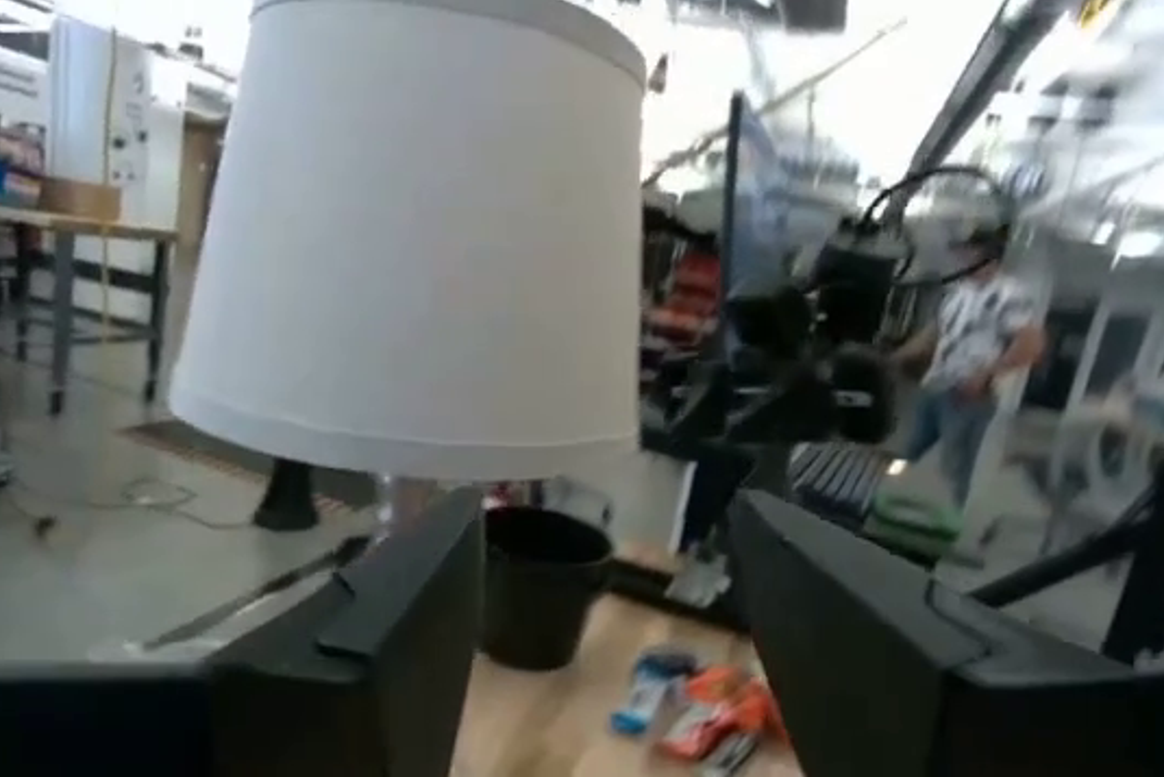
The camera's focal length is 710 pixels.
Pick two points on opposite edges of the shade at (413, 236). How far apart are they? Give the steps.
True size ≈ 20.9 cm
Edge pixels: (206, 233), (639, 241)
Apparent size = √((639 - 206)² + (241 - 233)²) = 433 px
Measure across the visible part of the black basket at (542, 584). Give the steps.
True size ≈ 16.8 cm
Edge pixels: (543, 671), (549, 510)
Apparent size = √((549 - 543)² + (671 - 510)²) = 161 px
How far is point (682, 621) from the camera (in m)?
0.809
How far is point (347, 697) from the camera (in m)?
0.052
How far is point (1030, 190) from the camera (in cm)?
371.6
